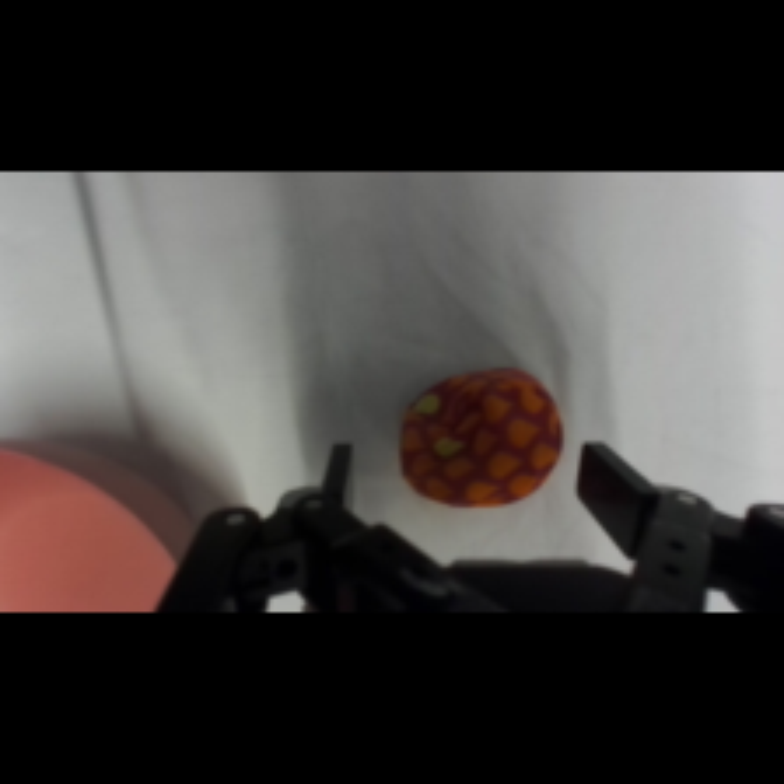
Estimate the red ball seen at (x=481, y=435)'s real width, not how big it looks in the image. Use cm. A rough figure will do. -> 6 cm
